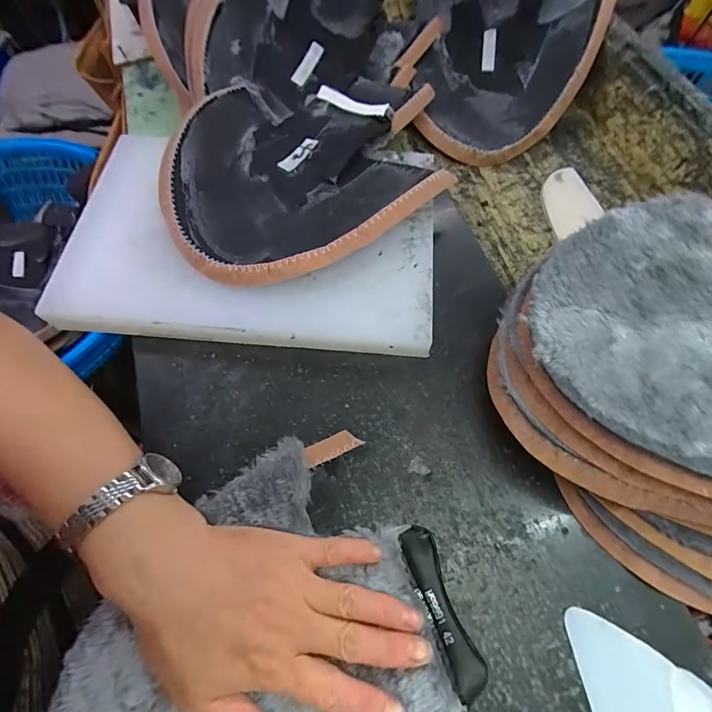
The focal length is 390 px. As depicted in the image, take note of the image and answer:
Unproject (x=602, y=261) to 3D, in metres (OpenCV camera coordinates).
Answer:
(0.158, -0.061, 0.253)

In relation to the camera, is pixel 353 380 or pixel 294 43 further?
pixel 294 43

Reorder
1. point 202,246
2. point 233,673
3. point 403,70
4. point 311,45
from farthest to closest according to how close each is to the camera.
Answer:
point 403,70, point 311,45, point 202,246, point 233,673

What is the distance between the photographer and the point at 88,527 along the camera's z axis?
0.200 meters

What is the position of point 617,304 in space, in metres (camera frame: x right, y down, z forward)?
(0.160, -0.031, 0.241)

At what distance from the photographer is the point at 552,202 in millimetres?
415

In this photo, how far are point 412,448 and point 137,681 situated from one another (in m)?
0.205

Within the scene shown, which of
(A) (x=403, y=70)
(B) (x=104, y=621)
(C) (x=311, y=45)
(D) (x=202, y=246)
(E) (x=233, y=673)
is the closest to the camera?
(E) (x=233, y=673)

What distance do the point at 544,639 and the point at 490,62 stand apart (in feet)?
1.811

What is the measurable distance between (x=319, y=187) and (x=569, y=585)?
34.0cm

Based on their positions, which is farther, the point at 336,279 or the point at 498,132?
the point at 498,132

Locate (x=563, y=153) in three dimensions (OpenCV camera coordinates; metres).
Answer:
(0.236, -0.230, 0.448)

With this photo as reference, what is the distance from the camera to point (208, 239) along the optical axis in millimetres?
309

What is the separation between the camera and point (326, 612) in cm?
21.8

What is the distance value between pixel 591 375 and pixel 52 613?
38.4 centimetres

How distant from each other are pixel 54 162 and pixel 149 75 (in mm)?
367

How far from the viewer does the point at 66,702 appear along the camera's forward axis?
0.676 ft

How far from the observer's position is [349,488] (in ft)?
0.885

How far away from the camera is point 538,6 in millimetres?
426

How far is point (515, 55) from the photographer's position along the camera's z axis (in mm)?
444

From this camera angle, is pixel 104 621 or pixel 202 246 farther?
pixel 202 246

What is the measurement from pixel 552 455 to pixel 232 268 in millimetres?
255

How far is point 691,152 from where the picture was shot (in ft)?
1.208
